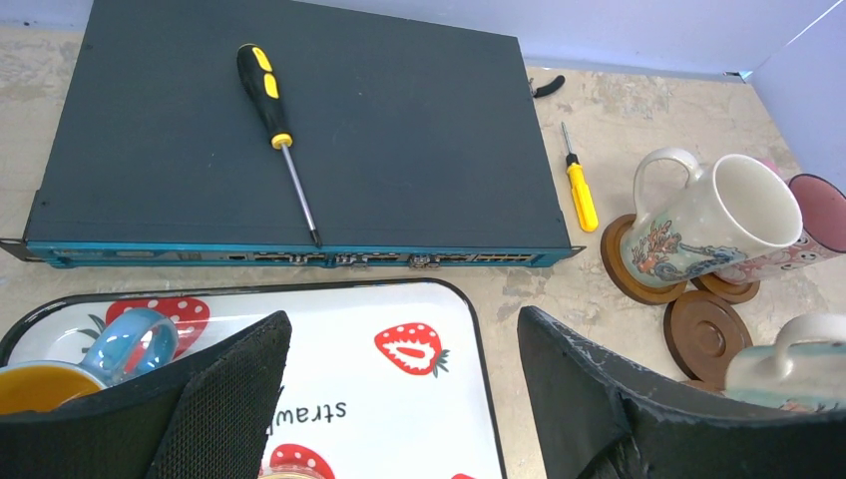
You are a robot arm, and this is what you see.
[request] If you cut the picture in two and binned the half without the blue mug, which half, right or left, did you bin?
[reply] right
[request] If a detector's box for the small yellow screwdriver at x=589, y=222 landed squarely on the blue mug, is the box displaced to the right or left of where it belongs?
[reply] left
[request] If the photo were rotated 90 degrees clockwise, which would be further left: the small yellow screwdriver at x=589, y=222 or the blue mug?
[reply] the blue mug
[request] Applying a synthetic depth-of-field filter focused right near the lens, which would lose less detail, the blue mug or the black-and-yellow screwdriver at x=256, y=75?
[reply] the blue mug
[request] For a loop over y counting up from 0 in top-left-origin pixel coordinates, which is reached first, the blue mug or the small yellow screwdriver at x=589, y=222?
[reply] the small yellow screwdriver
[request] If the small yellow screwdriver at x=589, y=222 slid a bit leftward in the camera's view, would the room between it and the gripper become larger or smaller?
[reply] smaller
